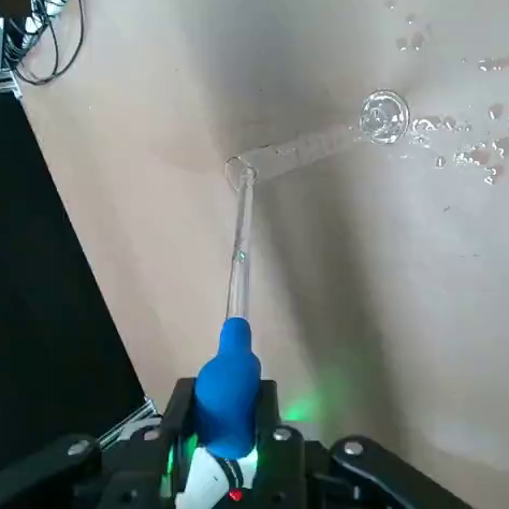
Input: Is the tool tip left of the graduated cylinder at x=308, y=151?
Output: Yep.
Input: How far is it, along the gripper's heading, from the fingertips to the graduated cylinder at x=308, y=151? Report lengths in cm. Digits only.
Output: 24.6
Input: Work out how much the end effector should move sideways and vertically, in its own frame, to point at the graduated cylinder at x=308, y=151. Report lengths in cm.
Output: 6.1 to the right, then 12.1 up
